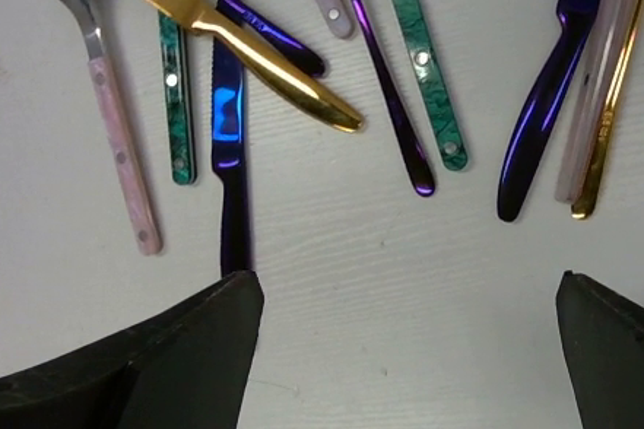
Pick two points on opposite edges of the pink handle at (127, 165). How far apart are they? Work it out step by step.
Actual size ≈ 11.4 cm
Edge pixels: (98, 59), (152, 254)
Size in pixels = √((152 - 98)² + (254 - 59)²) = 202 px
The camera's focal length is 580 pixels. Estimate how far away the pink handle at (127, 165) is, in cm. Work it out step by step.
Distance = focal length · actual size / size in pixels = 580 · 11.4 / 202 = 32.7 cm
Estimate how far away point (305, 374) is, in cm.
31.5
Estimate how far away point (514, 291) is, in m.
0.284
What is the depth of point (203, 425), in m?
0.110
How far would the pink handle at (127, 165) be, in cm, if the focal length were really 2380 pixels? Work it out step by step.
Distance = focal length · actual size / size in pixels = 2380 · 11.4 / 202 = 134.3 cm
